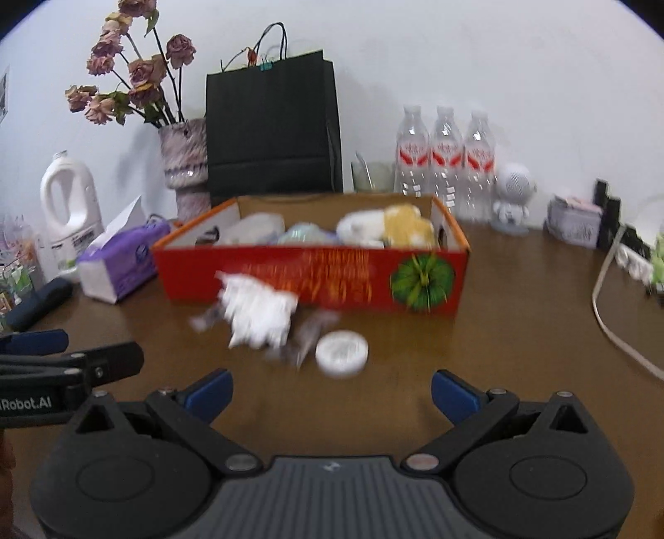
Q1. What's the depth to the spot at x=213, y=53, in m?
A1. 0.509 meters

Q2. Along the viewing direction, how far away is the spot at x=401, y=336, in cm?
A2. 26.4 centimeters

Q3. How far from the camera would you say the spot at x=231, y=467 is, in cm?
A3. 5.3 centimeters

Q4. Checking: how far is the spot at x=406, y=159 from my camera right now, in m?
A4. 0.509 meters

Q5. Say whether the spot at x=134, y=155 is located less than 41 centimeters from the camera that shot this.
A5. no

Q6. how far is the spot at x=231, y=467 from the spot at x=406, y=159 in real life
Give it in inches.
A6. 22.0 inches

